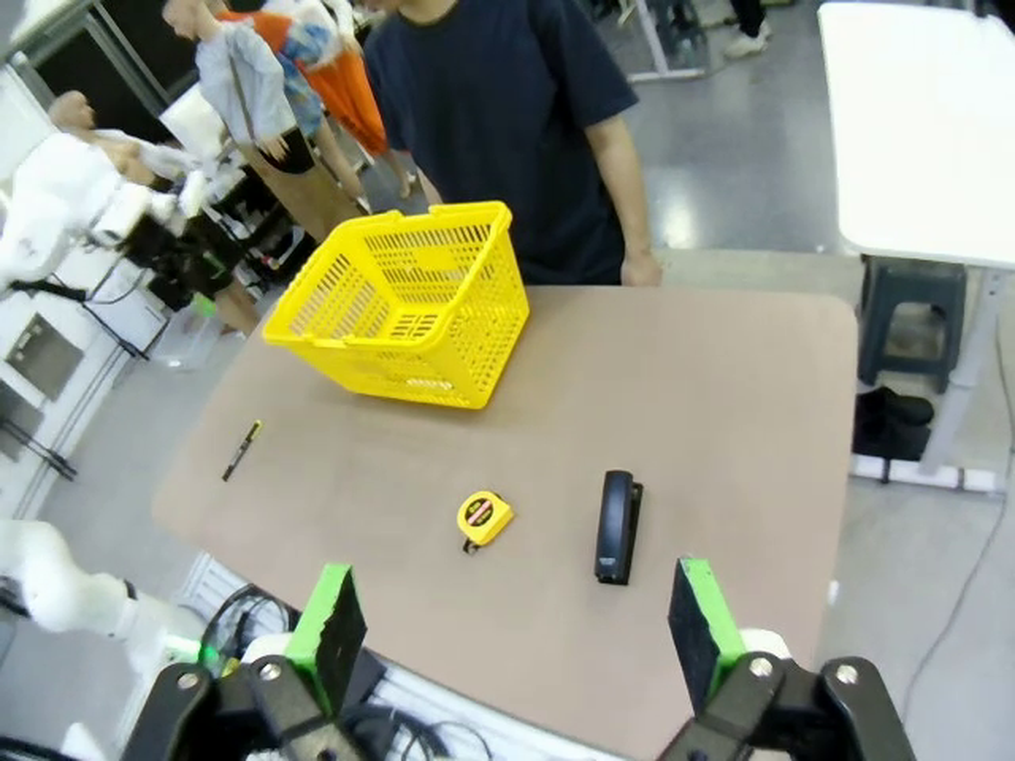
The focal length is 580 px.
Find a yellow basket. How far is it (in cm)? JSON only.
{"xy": [406, 308], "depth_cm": 99.8}
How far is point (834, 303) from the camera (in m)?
0.66
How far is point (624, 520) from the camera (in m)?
0.57
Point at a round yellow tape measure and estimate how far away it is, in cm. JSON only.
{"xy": [484, 514], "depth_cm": 67.6}
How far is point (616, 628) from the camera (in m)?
0.55
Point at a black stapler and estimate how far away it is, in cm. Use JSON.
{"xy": [622, 495], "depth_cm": 58.5}
